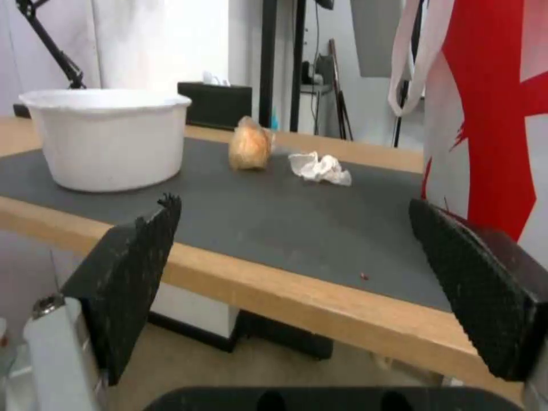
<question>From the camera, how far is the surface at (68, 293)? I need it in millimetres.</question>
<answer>73</answer>
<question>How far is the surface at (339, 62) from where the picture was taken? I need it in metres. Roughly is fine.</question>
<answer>2.73</answer>
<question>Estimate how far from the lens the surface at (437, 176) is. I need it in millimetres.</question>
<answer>336</answer>
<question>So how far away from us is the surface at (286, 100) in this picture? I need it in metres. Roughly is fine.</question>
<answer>1.60</answer>
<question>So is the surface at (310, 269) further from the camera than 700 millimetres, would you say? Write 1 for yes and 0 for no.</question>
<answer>0</answer>
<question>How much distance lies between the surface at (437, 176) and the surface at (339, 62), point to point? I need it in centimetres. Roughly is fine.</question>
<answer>265</answer>
